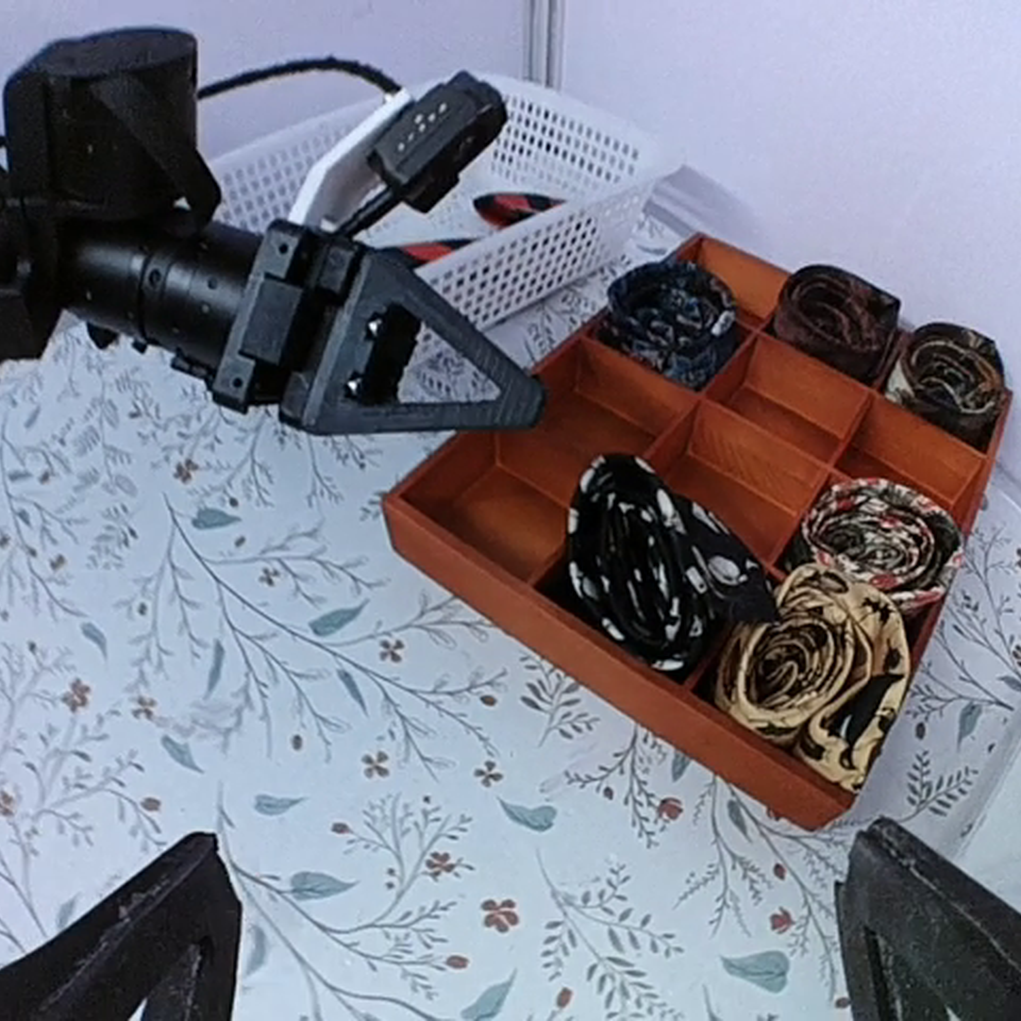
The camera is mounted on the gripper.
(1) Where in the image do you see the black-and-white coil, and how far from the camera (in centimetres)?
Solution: (645, 558), 32.8 cm
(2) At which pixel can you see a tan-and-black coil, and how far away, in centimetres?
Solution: (822, 671), 30.0 cm
